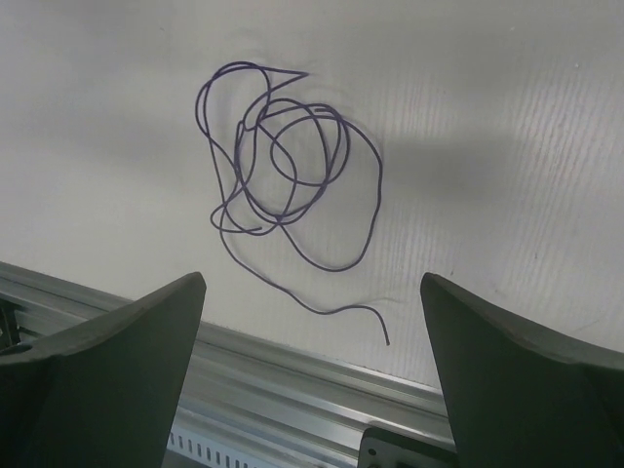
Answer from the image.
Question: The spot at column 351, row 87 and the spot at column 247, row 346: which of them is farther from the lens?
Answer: The spot at column 247, row 346

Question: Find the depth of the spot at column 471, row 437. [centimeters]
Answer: 10.2 cm

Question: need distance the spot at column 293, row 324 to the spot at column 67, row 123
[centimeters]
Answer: 25.1 cm

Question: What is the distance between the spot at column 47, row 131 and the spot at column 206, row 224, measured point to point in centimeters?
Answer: 17.3 cm

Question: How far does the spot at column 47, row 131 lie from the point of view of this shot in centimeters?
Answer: 32.7 cm

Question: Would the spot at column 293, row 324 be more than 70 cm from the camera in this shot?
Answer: No

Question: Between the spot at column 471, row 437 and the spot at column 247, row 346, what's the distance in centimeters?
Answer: 23.8 cm

